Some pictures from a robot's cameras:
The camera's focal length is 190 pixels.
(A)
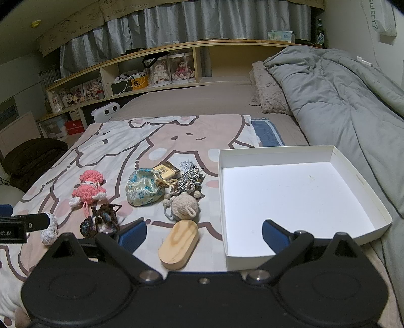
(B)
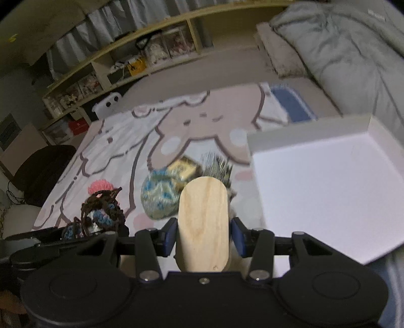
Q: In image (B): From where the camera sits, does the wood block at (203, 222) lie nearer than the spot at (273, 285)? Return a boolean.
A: false
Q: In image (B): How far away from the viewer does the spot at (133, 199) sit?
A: Roughly 370 millimeters.
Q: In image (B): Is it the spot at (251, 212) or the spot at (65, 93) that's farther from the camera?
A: That would be the spot at (65, 93).
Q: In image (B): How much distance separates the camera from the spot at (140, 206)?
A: Roughly 355 millimeters.
